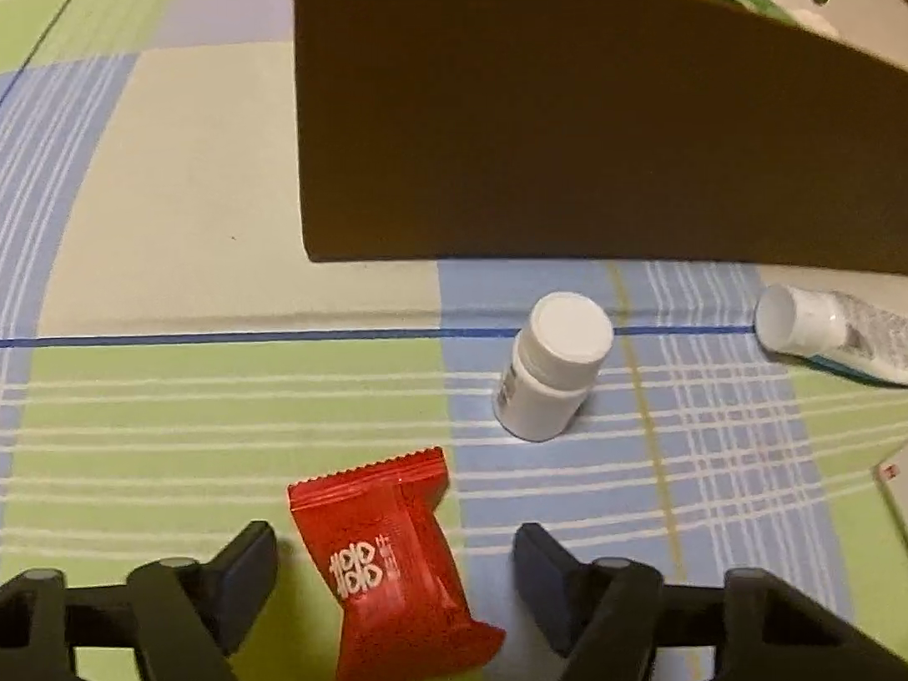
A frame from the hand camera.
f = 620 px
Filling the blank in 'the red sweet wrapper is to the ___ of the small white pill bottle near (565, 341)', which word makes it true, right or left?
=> left
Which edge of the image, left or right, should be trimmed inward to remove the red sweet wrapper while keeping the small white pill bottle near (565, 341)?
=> left
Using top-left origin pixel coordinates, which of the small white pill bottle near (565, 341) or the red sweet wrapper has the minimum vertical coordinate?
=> the small white pill bottle
